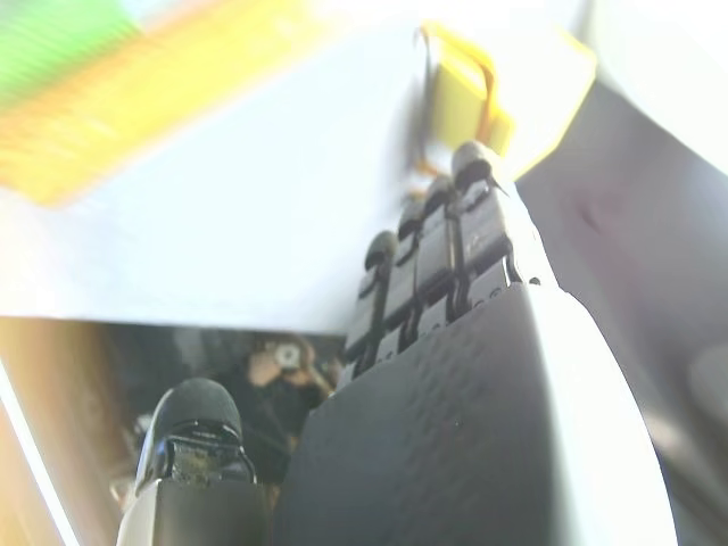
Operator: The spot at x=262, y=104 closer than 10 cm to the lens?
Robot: nope
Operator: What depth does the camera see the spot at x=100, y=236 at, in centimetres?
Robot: It's roughly 23.3 cm from the lens.
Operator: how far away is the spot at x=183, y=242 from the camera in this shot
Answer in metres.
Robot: Maybe 0.283 m.
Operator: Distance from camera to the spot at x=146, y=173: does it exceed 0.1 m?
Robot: yep
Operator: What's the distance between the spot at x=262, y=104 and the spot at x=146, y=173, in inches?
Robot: Roughly 3.3 in in a straight line.
